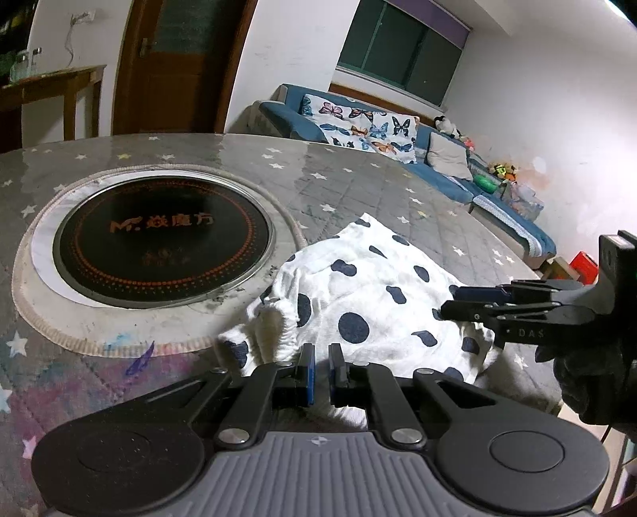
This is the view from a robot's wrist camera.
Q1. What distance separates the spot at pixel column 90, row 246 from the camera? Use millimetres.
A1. 210 mm

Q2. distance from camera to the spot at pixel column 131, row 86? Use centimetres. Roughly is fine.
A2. 147 cm

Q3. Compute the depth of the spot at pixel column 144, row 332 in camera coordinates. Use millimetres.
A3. 170 mm

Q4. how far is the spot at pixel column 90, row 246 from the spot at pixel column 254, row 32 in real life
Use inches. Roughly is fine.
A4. 84 in

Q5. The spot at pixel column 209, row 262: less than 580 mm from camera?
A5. yes

